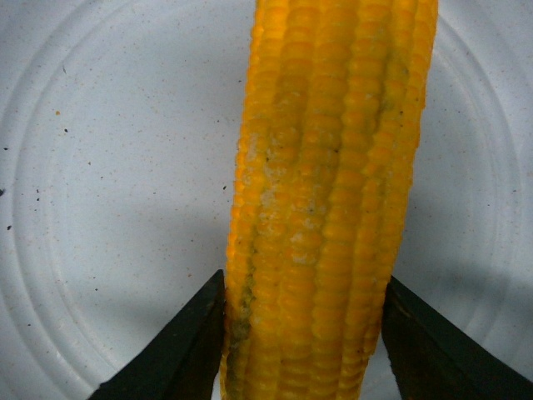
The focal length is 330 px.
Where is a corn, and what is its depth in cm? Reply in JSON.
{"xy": [336, 87], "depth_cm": 7.1}
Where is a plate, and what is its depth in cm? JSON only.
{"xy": [121, 95], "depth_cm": 11.5}
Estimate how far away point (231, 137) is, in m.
0.117
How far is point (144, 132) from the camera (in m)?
0.116
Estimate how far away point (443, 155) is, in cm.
11.8
